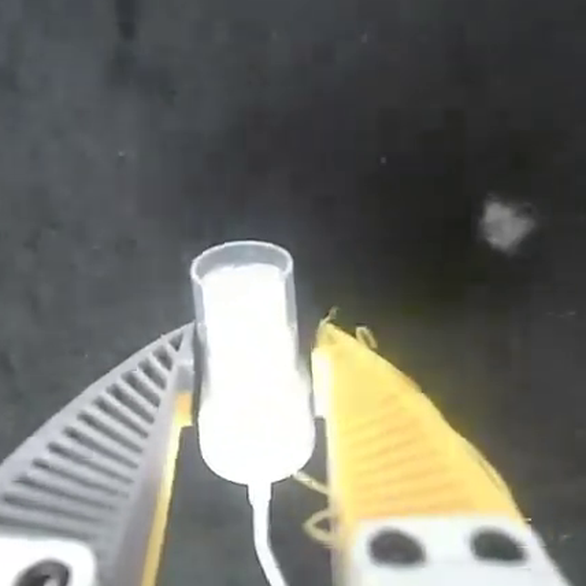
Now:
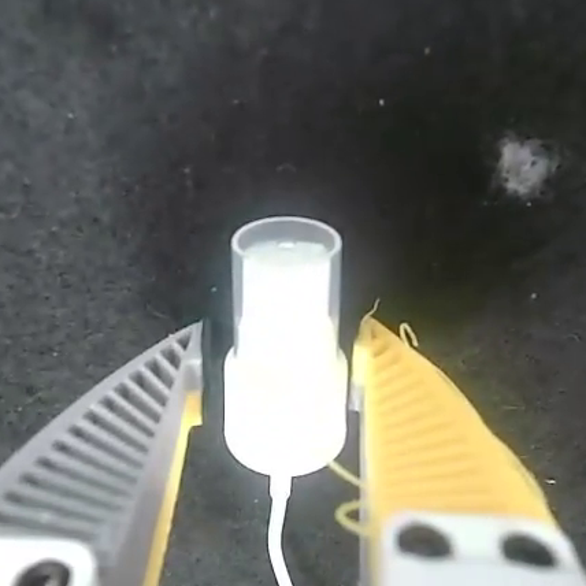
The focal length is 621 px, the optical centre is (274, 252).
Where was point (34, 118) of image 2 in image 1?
[93, 153]
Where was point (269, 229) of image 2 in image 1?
moved
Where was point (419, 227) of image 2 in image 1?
[411, 271]
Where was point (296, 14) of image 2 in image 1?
[315, 84]
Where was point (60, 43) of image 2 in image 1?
[121, 94]
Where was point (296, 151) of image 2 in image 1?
[308, 196]
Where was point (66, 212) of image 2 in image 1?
[109, 233]
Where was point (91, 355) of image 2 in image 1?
[115, 361]
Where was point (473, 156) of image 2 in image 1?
[460, 212]
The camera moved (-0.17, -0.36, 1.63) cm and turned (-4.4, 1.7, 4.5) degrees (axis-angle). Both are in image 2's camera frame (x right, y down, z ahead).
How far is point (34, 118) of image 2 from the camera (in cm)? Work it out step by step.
Same point in image 1: (93, 153)
Lens distortion: small
With the camera's turn undone = (93, 153) rotated by (4.4, -1.7, -4.5) degrees = (61, 118)
Parallax in x = 61 - 34 = 27 px
Pixels from centre = 61 - 274 = -213 px
Depth = (focal length * move right - pixels from centre * move ahead) / parallax = (621 * (-0.17) - (-213) * 1.63) / 27 = (-105.57 - (-347.19)) / 27 = 241.62 / 27 = 8.9 cm
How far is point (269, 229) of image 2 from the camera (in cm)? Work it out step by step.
Same point in image 1: it moved, so can't triangulate
Depth by eye ~ 10.5 cm
